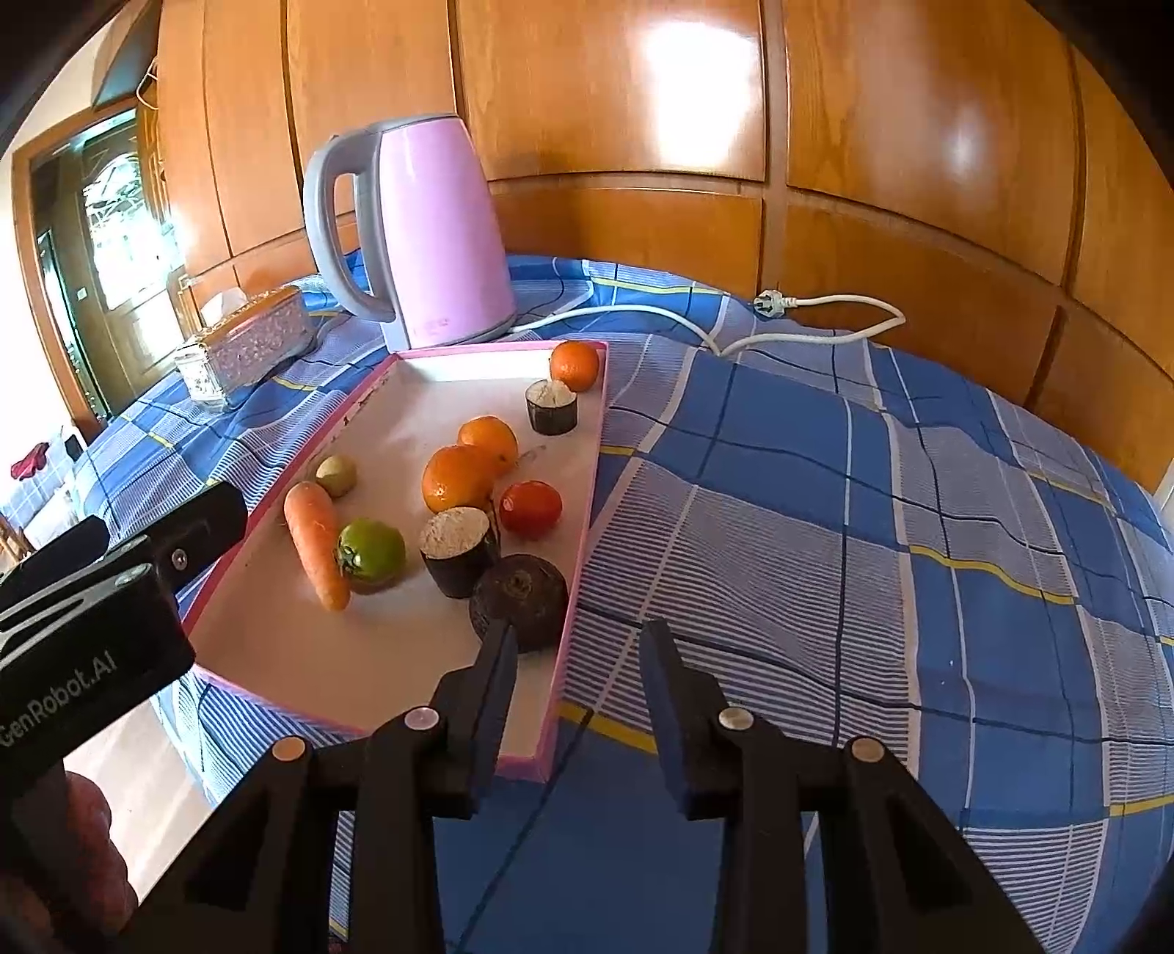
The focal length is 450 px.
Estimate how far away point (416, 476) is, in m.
0.266
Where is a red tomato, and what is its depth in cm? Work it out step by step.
Location: (532, 505)
Endpoints: (499, 510), (561, 510)
Size in the image = 561 - 499 = 62 px
Real size ≈ 3.0 cm
Distance = focal length · real size / size in the image = 450 · 3.0 / 62 = 21.8 cm
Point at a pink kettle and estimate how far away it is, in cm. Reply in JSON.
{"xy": [430, 236], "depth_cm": 32.3}
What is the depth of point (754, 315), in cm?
43.2
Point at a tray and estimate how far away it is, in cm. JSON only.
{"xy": [348, 671], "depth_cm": 17.1}
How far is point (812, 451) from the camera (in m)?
0.275
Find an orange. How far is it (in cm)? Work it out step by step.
Location: (577, 359)
Endpoints: (549, 366), (599, 366)
Size in the image = 599 - 549 = 50 px
Real size ≈ 3.5 cm
Distance = focal length · real size / size in the image = 450 · 3.5 / 50 = 31.5 cm
